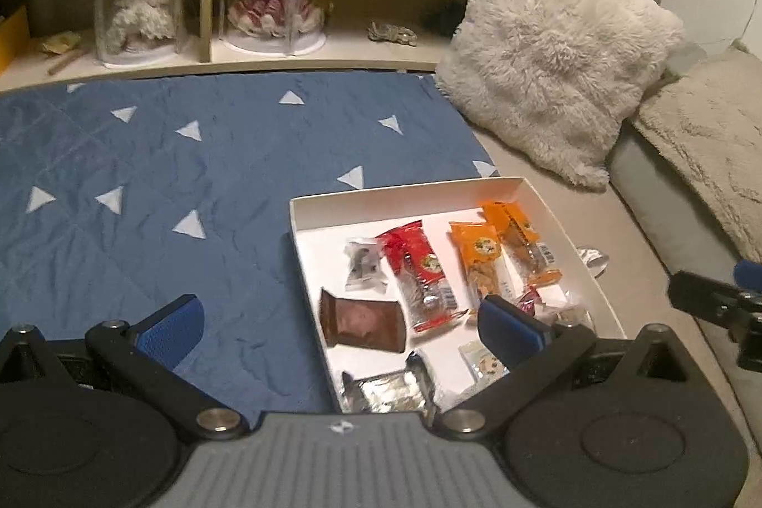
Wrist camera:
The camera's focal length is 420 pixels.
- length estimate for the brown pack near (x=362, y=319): 9 centimeters
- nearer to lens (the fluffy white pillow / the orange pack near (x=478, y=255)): The orange pack
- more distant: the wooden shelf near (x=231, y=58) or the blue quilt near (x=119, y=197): The wooden shelf
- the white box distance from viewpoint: 48 centimeters
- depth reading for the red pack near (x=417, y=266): 42 centimeters
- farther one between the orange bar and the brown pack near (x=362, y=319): The orange bar
